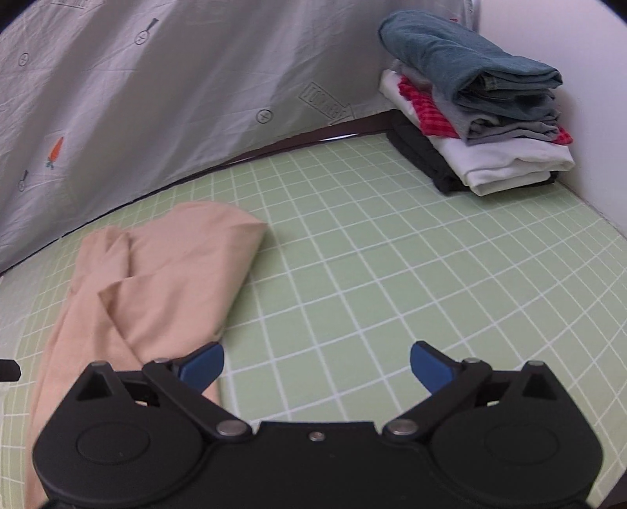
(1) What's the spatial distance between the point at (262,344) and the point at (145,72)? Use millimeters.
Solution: ~469 millimeters
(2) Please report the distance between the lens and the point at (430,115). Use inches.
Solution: ~13.4 inches
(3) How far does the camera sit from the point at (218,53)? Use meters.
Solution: ~0.370 meters
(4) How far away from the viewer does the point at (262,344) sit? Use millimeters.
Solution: ~239 millimeters
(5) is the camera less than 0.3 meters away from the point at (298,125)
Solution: nope
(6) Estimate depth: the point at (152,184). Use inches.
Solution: ~19.0 inches
